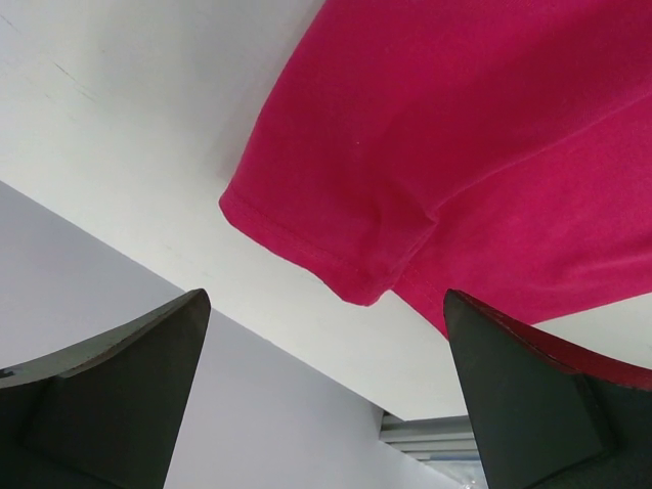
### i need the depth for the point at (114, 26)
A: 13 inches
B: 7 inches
B: 7 inches

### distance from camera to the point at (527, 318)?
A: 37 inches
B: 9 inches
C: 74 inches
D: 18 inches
B: 9 inches

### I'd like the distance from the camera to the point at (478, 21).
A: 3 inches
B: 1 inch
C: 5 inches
C: 5 inches

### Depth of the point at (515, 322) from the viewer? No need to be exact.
4 inches.

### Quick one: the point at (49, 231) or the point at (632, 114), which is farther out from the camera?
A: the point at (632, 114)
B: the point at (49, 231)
B: the point at (49, 231)

